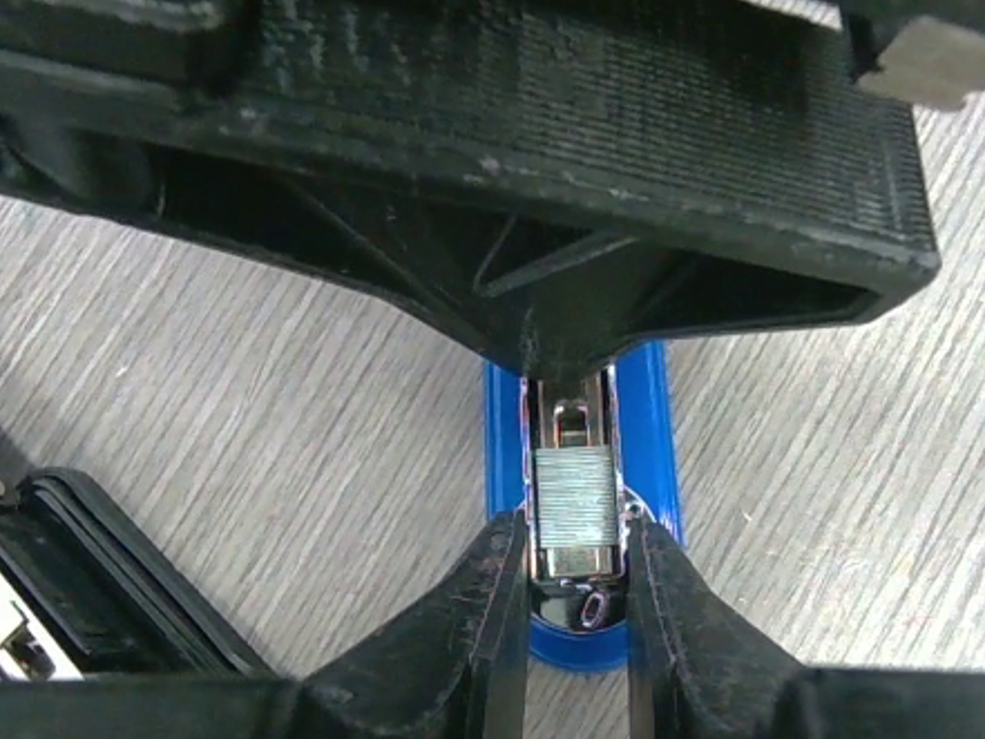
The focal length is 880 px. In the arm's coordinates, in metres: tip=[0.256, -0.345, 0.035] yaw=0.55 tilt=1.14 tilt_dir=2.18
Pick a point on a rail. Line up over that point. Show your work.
Rail: pixel (579, 561)
Where the gripper would land: (572, 534)
Gap right in the picture ≈ 0.003 m
Gap up in the picture ≈ -0.007 m
Picture right, in the arm's axes = (cos(yaw), sin(yaw)) = (cos(0.55), sin(0.55)) = (0.853, 0.523)
Picture up, in the arm's axes = (-sin(yaw), cos(yaw)) = (-0.523, 0.853)
Move = gap right × picture right + gap up × picture up = 0.003 × (0.853, 0.523) + (-0.007) × (-0.523, 0.853) = (0.006, -0.004) m
New position = tip + move = (0.256, -0.345) + (0.006, -0.004) = (0.262, -0.349) m
Distance to move = √(0.006² + (-0.004)²) = 0.007 m
Lined up before the move (within 0.02 m)? 0.007 < 0.02, so yes
